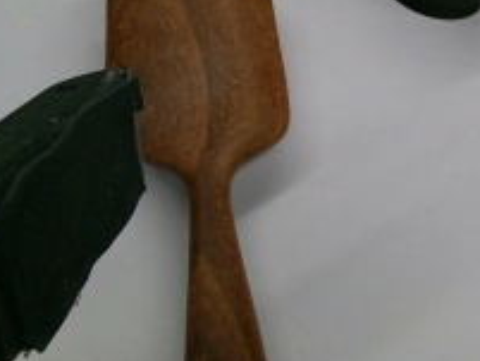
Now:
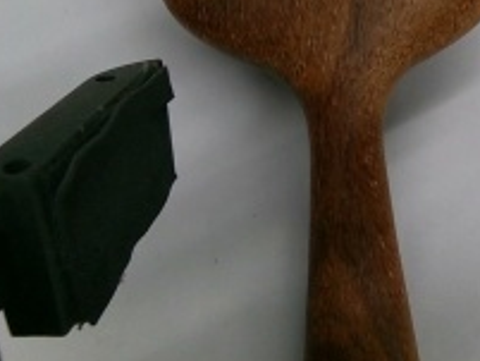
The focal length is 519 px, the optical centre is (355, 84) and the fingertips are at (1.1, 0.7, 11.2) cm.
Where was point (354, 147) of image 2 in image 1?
[212, 198]
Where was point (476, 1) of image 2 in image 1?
[275, 126]
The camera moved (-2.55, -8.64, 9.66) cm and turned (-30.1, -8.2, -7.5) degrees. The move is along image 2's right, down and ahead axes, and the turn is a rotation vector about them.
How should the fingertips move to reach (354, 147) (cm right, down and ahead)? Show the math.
In image 1: (212, 198)
Lens distortion: small
Without the rotation = (212, 198) rotated by (30.1, 8.2, 7.5) degrees = (292, -96)
Parallax in y = -96 - 147 = -243 px
Pixels from centre = -96 - 84 = -180 px
Depth = (focal length * move down - pixels from centre * move ahead) / parallax = (519 * (-8.64) - (-180) * 9.66) / (-243) = (-4484.16 - (-1738.8)) / (-243) = -2745.36 / (-243) = 11.3 cm
Right of the camera = (x - centre x) * depth / focal length = (354 - 355) * 11.3 / 519 = 0.0 cm
Down from the camera = (y - centre y) * depth / focal length = (147 - 84) * 11.3 / 519 = 1.4 cm
Offset = (right, down, depth) - fingertips = (0.0, 1.4, 11.3) - (1.1, 0.7, 11.2) = (-1.1, 0.7, 0.1) cm
Would the fingertips close on that exact spot? yes
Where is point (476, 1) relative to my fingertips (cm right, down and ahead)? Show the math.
In image 1: (275, 126)
Lens distortion: small
Without the rotation = (275, 126) rotated by (30.1, 8.2, 7.5) degrees = (361, -169)
Parallax in y = -169 - 1 = -170 px
Pixels from centre = -169 - 84 = -253 px
Depth = (focal length * move down - pixels from centre * move ahead) / parallax = (519 * (-8.64) - (-253) * 9.66) / (-170) = (-4484.16 - (-2443.98)) / (-170) = -2040.18 / (-170) = 12.0 cm
Right of the camera = (x - centre x) * depth / focal length = (476 - 355) * 12.0 / 519 = 2.8 cm
Down from the camera = (y - centre y) * depth / focal length = (1 - 84) * 12.0 / 519 = -1.9 cm
Offset = (right, down, depth) - fingertips = (2.8, -1.9, 12.0) - (1.1, 0.7, 11.2) = (1.7, -2.6, 0.8) cm
Would the fingertips close on that exact spot? no
